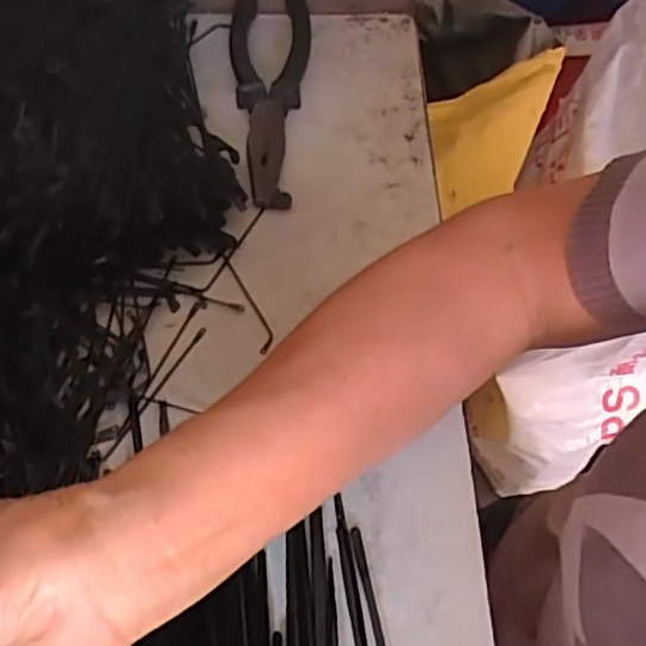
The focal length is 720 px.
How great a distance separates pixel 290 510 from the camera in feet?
0.844

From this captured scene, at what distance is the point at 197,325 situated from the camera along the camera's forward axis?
361 millimetres

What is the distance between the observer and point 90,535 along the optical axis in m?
0.214

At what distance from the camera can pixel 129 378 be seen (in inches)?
13.38

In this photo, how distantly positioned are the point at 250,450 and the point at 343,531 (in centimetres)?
8.7

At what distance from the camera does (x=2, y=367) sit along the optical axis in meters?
0.326

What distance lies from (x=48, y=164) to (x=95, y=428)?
135 millimetres

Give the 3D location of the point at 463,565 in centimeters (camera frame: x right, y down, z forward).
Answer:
(5.8, 10.0, 30.7)

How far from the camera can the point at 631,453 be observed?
0.792ft

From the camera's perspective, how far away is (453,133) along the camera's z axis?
603 millimetres

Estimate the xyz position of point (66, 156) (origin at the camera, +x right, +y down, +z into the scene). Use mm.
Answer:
(-131, -85, 357)

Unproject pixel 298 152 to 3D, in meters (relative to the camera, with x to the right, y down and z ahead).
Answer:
(-0.015, -0.103, 0.426)

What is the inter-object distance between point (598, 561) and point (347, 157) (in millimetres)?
269

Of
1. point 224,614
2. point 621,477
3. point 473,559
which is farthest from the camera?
point 473,559

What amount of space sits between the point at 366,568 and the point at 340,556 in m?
0.012

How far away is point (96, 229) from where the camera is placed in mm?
363

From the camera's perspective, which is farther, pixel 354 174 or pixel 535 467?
pixel 535 467

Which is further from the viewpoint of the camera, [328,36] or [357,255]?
[328,36]

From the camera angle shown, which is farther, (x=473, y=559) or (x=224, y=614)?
(x=473, y=559)

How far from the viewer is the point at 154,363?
0.351m

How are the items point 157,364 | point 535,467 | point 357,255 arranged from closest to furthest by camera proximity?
point 157,364
point 357,255
point 535,467
